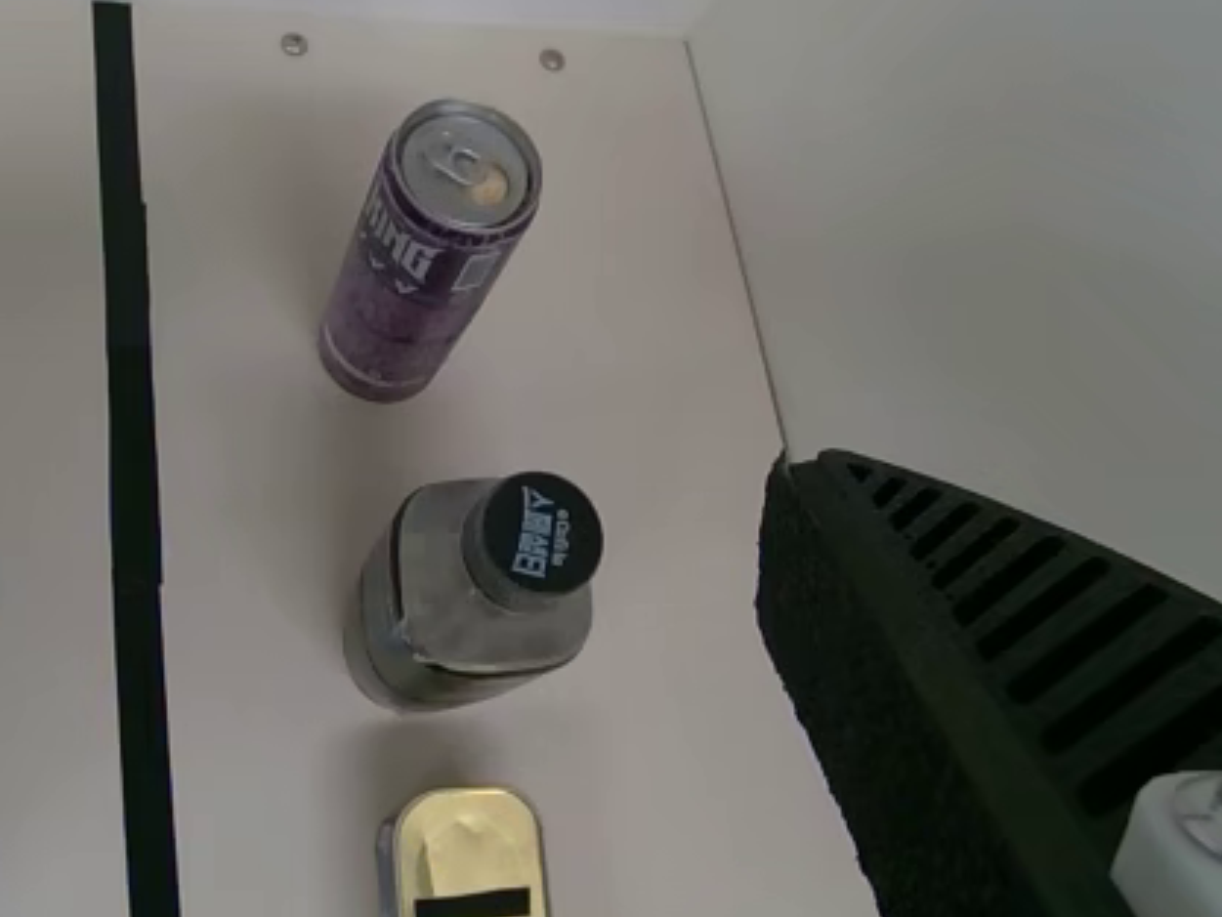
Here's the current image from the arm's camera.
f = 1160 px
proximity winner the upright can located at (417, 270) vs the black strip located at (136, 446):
upright can
